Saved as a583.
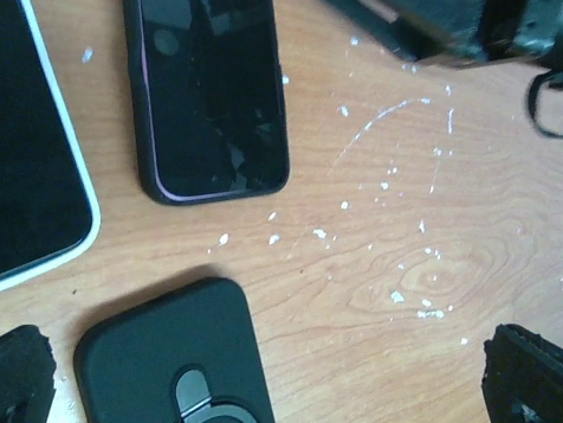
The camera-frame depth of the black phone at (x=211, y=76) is 19.8 centimetres.
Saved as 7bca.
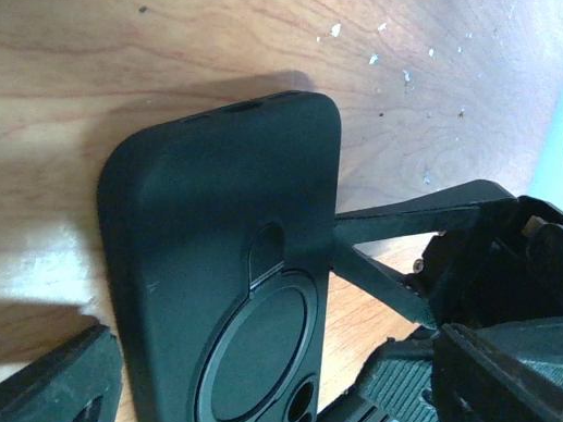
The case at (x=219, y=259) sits 10.1 centimetres from the camera.
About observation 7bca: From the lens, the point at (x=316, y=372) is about 17.1 centimetres away.
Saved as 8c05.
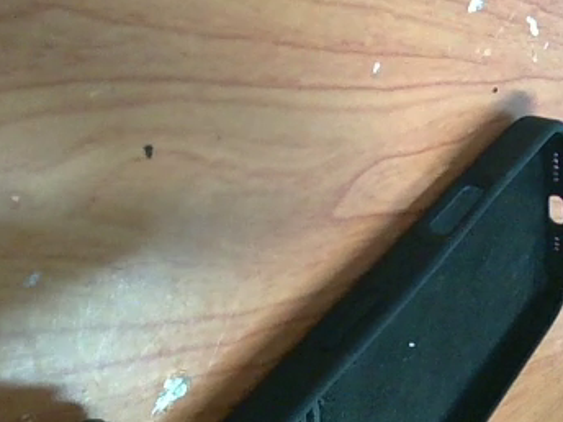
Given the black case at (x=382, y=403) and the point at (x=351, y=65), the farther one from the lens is the black case at (x=382, y=403).
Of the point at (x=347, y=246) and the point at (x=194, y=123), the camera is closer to the point at (x=194, y=123).
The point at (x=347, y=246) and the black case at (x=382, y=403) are 4.6 centimetres apart.
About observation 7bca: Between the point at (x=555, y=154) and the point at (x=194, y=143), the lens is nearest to the point at (x=194, y=143).
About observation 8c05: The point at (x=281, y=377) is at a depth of 12.3 centimetres.
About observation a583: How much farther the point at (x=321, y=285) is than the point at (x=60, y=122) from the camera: 10.3 centimetres.
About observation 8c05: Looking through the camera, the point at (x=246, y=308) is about 11.5 centimetres away.
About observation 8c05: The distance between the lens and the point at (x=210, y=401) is 11.5 centimetres.
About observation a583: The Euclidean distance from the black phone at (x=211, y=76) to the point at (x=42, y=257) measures 10.0 centimetres.
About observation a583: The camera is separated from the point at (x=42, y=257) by 15.3 centimetres.
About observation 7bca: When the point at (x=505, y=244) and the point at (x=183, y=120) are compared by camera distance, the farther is the point at (x=505, y=244).
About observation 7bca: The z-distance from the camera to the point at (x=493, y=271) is 17.7 centimetres.
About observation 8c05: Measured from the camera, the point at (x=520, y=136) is 16.8 centimetres away.
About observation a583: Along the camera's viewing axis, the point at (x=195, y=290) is 19.4 centimetres out.
